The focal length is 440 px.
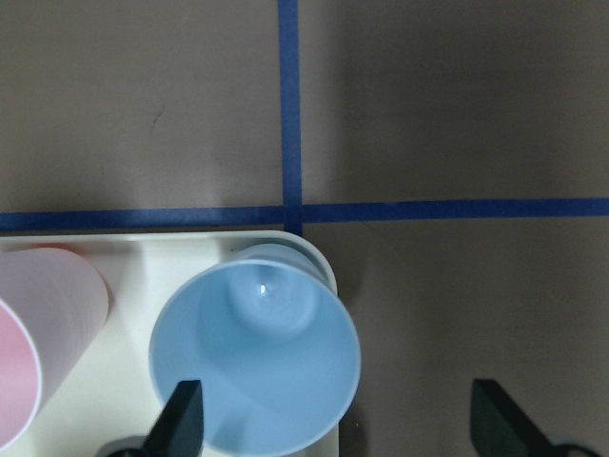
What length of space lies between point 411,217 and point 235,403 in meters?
0.128

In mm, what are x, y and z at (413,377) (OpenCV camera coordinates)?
(61, 84, 252)

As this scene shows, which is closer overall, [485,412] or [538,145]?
[485,412]

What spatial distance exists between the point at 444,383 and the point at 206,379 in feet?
0.451

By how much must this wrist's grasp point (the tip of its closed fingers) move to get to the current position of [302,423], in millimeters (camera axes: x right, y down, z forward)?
(-14, 21, 19)

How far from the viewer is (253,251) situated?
0.669 feet

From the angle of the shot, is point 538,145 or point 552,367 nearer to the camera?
point 538,145

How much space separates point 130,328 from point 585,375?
0.849 ft

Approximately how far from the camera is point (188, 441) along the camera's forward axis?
5.06 inches

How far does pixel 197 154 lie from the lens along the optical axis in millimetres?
229

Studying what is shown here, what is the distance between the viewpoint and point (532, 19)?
22.1cm

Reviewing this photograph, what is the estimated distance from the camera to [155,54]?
0.726 ft

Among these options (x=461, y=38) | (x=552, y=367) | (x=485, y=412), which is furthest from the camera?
(x=552, y=367)

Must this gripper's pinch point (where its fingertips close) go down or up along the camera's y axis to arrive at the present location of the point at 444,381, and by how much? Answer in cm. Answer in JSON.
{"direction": "down", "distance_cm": 2.9}

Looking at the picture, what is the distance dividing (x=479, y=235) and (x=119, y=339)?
205 millimetres

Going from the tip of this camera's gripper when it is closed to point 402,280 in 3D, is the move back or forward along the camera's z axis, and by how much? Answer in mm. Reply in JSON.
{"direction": "forward", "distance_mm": 82}

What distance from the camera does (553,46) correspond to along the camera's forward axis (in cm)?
22.3

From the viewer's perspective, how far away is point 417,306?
0.803 ft

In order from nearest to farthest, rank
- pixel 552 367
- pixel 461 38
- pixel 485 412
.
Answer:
pixel 485 412 → pixel 461 38 → pixel 552 367

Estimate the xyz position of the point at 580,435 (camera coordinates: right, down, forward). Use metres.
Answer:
(0.162, 0.121, 0.259)

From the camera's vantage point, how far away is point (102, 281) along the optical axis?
9.16 inches

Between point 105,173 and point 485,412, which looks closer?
point 485,412

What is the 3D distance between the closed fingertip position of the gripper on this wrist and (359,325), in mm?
88

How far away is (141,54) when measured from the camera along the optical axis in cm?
22.1

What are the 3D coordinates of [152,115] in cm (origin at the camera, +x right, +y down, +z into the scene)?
(-7.9, -5.9, 22.6)

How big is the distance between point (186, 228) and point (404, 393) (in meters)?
0.154

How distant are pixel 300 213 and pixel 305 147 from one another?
0.035m
